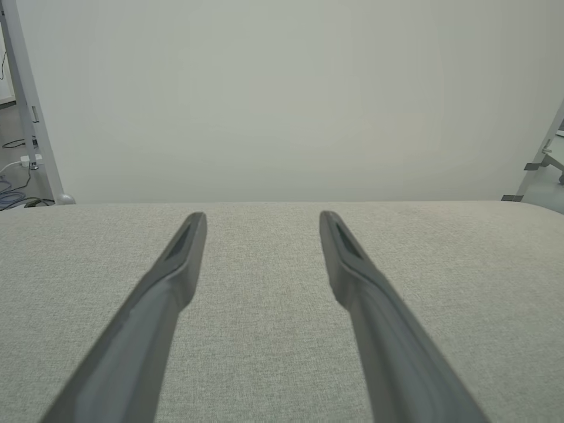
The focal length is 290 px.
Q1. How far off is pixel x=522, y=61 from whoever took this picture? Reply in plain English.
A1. Its depth is about 629 millimetres.

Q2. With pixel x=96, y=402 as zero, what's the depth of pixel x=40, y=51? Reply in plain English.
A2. Pixel x=40, y=51 is farther by 442 millimetres.

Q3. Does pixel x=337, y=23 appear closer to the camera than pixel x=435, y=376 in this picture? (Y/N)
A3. N

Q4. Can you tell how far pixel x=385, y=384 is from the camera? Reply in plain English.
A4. It's roughly 61 millimetres from the lens.

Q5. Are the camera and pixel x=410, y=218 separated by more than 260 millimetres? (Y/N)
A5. Y

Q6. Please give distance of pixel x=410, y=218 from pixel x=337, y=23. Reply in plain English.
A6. It's about 391 millimetres.

